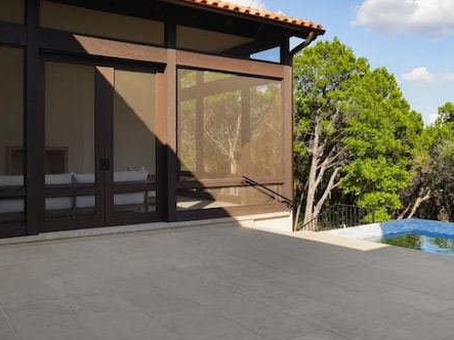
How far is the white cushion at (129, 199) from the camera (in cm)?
571.9
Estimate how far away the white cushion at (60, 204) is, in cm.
519.9
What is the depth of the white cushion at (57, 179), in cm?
524.6
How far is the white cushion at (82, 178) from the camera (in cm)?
540.2
